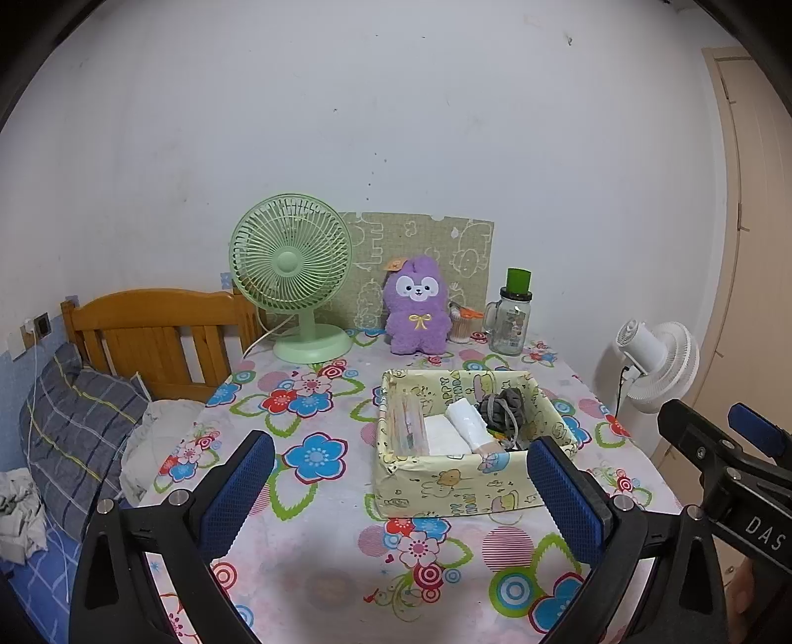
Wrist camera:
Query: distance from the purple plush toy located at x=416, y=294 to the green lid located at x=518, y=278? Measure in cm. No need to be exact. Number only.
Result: 22
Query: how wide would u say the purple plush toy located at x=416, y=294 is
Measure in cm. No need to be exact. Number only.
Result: 13
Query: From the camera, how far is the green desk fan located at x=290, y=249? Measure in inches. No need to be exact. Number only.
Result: 18
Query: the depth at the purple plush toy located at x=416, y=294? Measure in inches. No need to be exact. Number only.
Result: 25
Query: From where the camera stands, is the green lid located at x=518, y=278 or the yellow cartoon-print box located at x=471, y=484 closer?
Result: yellow cartoon-print box
